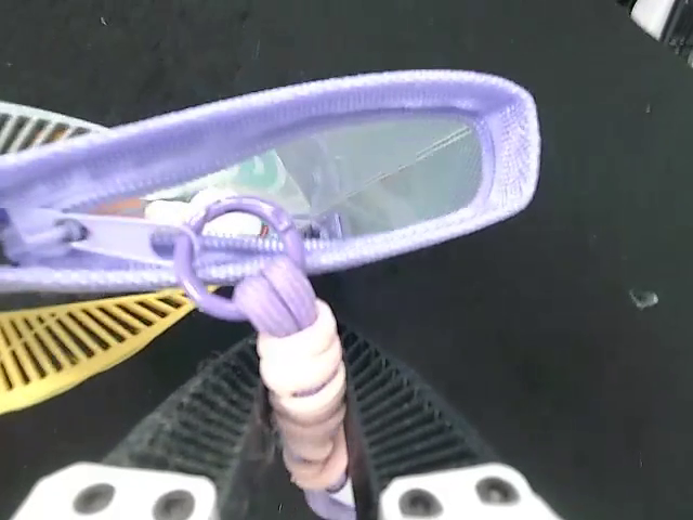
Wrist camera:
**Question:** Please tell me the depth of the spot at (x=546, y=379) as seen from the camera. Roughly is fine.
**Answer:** 33 cm

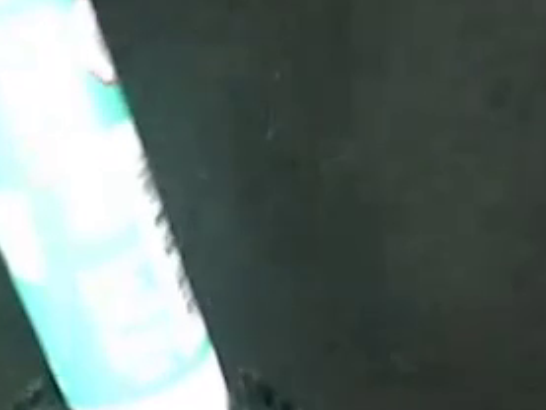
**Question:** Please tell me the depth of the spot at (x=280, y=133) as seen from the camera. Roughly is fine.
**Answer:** 20 cm

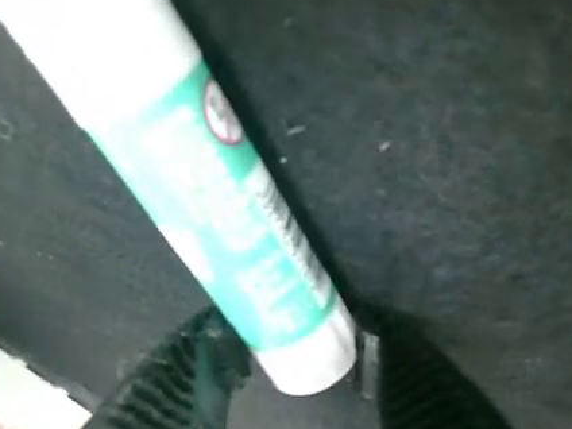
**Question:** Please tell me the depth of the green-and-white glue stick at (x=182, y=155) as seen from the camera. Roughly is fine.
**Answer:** 10 cm

